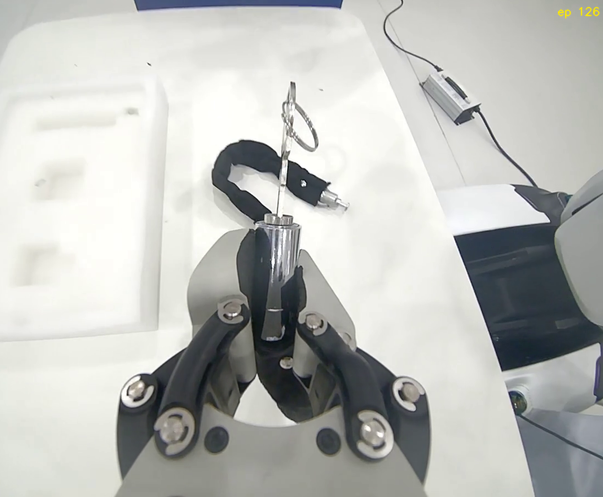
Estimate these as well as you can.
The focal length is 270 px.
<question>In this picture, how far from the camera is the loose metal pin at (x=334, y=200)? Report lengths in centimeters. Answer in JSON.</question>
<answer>{"answer_cm": 31.7}</answer>
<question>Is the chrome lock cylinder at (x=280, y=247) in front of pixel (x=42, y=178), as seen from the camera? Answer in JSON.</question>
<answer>{"answer": true}</answer>
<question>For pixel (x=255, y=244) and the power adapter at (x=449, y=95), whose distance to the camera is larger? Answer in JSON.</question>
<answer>{"answer": "power adapter at (x=449, y=95)"}</answer>
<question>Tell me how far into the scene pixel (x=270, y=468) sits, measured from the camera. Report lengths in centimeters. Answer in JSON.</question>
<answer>{"answer_cm": 5.2}</answer>
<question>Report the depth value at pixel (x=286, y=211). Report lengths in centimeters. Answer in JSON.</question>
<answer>{"answer_cm": 31.1}</answer>
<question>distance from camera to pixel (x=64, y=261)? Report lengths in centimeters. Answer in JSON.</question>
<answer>{"answer_cm": 21.8}</answer>
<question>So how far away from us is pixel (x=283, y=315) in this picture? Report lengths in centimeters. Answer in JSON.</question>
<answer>{"answer_cm": 11.3}</answer>
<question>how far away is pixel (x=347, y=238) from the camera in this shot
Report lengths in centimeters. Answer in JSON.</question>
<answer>{"answer_cm": 31.1}</answer>
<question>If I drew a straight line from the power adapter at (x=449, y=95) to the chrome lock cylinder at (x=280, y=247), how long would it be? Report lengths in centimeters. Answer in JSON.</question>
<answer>{"answer_cm": 156.3}</answer>
